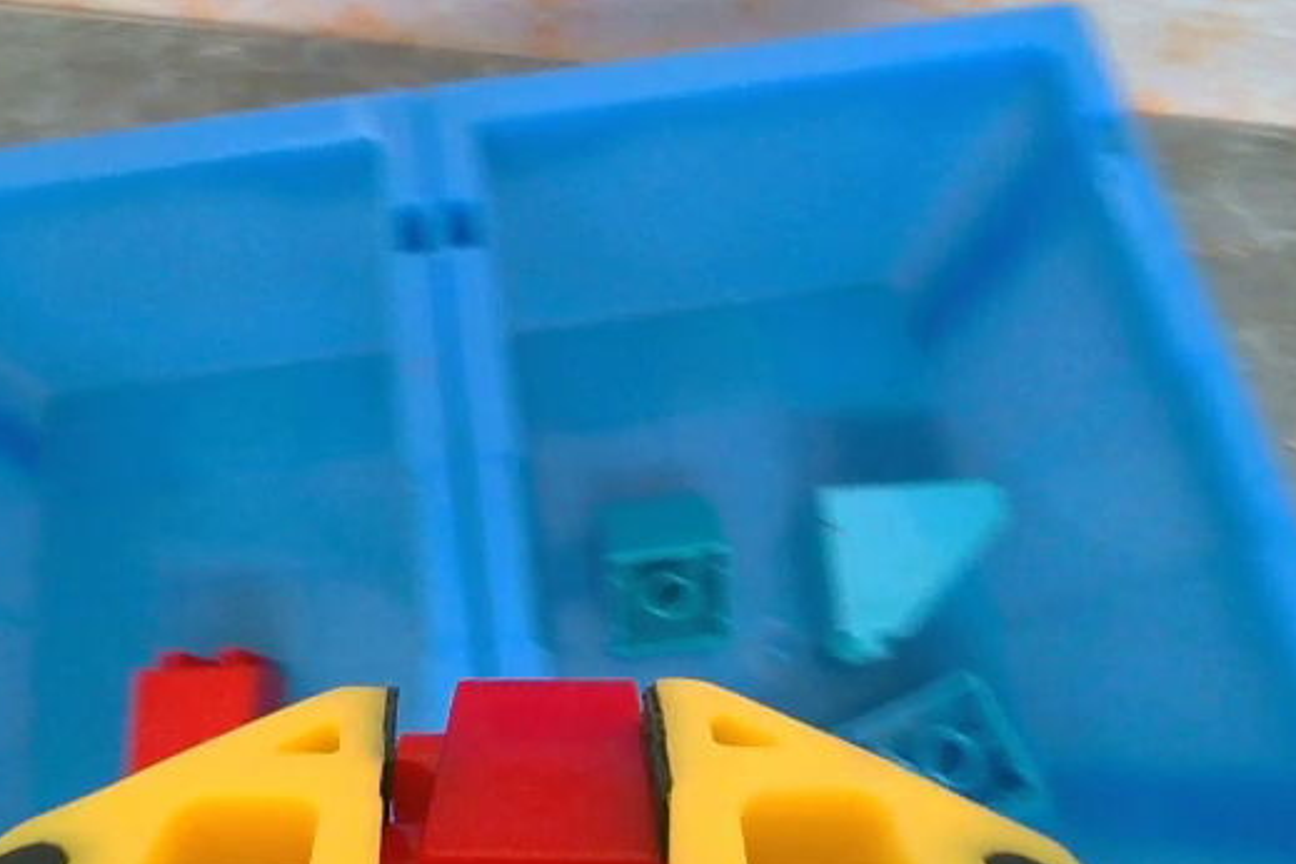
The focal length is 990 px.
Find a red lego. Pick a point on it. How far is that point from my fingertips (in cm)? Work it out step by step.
Where the fingertips would meet: at (519, 743), depth ≈ 9.4 cm
Red lego: at (196, 700), depth ≈ 25.1 cm
Ahead = object depth - fingertip depth = 25.1 - 9.4 = 15.7 cm
Right of the fingertips ≈ -8.1 cm
Down from the fingertips ≈ 4.8 cm
Total distance = √(ahead² + right² + down²) = √(15.7² + (-8.1)² + 4.8²) = 18.3 cm
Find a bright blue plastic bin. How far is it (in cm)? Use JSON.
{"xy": [305, 383], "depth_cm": 31.3}
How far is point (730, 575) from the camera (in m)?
0.286
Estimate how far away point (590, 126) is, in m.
0.227
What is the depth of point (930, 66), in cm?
22.3
